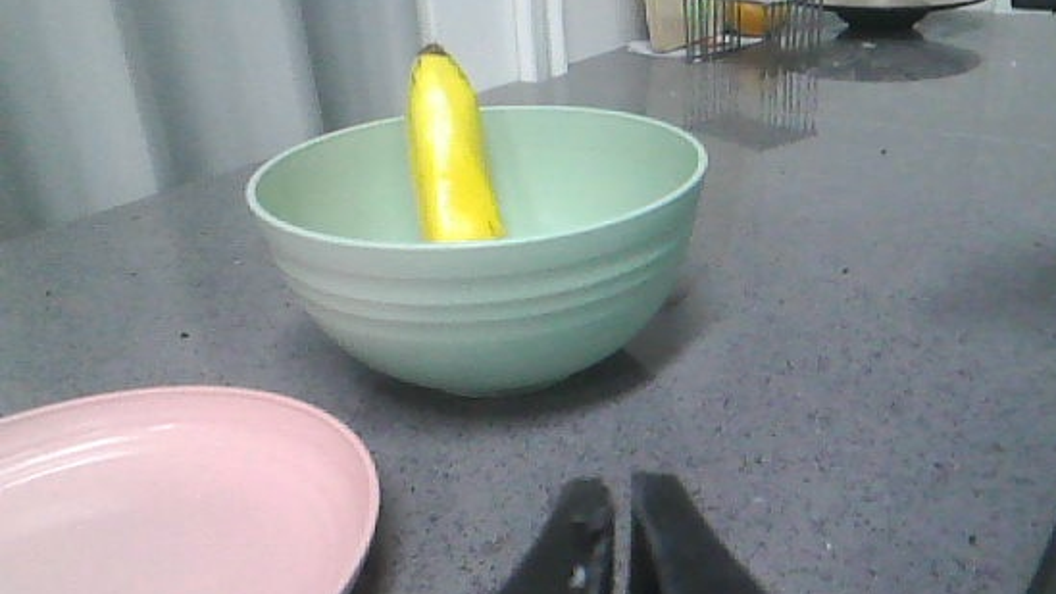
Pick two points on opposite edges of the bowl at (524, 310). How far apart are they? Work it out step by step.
Actual size ≈ 16.1 cm
Edges: (283, 274), (691, 227)
Size in pixels = √((691 - 283)² + (274 - 227)²) = 411 px
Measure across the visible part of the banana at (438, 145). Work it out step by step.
Actual size ≈ 3.8 cm
Edges: (408, 152), (481, 137)
Size in pixels = √((481 - 408)² + (152 - 137)²) = 75 px
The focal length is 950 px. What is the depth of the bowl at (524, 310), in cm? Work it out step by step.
Distance = focal length · actual size / size in pixels = 950 · 16.1 / 411 = 37.2 cm
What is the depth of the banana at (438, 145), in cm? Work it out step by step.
Distance = focal length · actual size / size in pixels = 950 · 3.8 / 75 = 48.1 cm
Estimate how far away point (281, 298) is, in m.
0.508
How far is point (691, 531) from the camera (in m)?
0.098
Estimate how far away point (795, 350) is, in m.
0.444
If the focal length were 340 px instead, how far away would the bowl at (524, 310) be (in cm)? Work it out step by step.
Distance = focal length · actual size / size in pixels = 340 · 16.1 / 411 = 13.3 cm
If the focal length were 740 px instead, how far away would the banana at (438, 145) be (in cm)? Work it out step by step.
Distance = focal length · actual size / size in pixels = 740 · 3.8 / 75 = 37.5 cm
